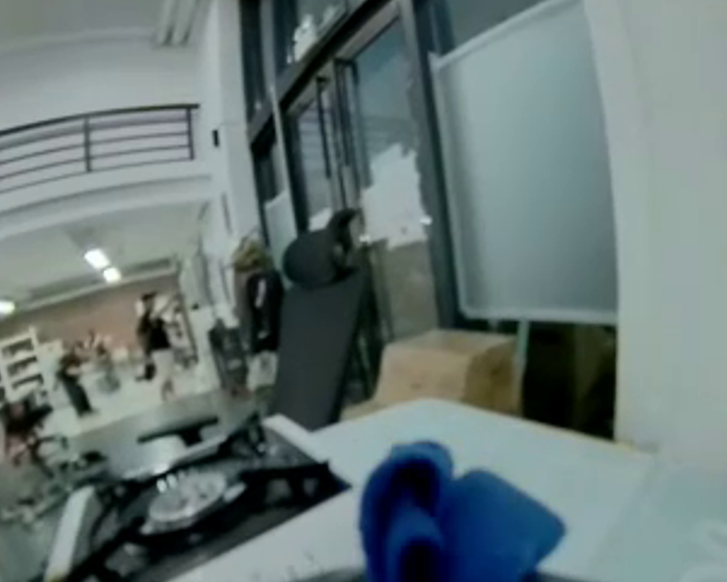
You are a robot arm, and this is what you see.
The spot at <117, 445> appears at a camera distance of 2.974m.
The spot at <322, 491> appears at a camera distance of 0.237m.
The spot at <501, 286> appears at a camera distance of 1.559m.
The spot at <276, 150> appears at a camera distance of 3.633m.
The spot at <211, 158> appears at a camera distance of 4.334m.
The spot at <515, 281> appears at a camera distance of 1.488m.
